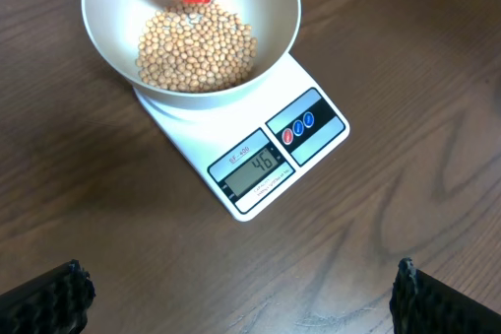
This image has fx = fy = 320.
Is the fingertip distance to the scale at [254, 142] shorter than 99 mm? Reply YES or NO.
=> NO
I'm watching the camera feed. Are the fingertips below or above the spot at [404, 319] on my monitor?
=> above
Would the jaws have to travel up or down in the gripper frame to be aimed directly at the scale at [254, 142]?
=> down
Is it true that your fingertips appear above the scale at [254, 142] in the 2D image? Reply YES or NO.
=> NO
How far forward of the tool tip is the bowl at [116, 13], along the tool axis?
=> 230 mm
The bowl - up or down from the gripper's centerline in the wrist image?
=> up
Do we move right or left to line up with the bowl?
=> left
